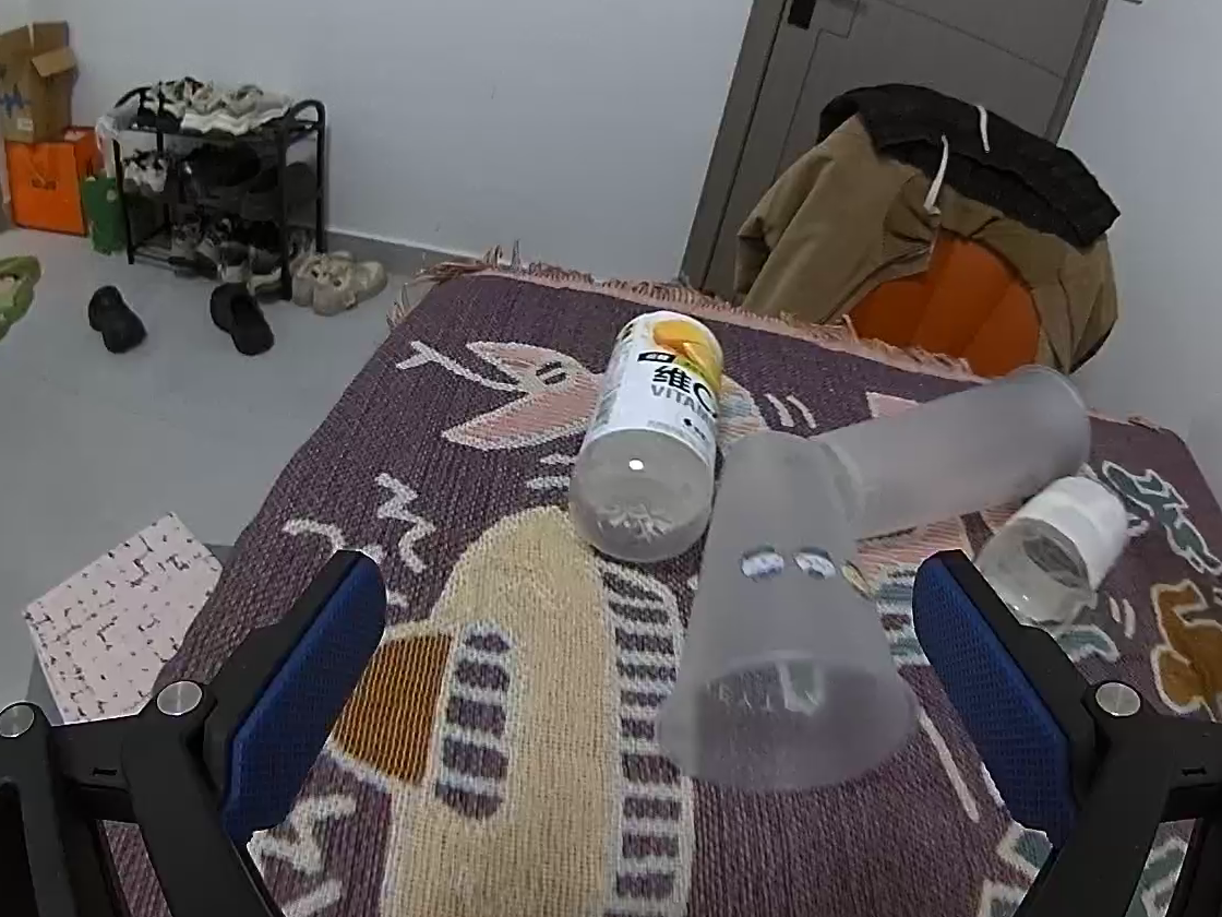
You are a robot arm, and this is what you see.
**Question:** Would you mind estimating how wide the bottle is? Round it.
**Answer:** 6 cm

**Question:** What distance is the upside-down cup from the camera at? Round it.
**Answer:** 18 cm

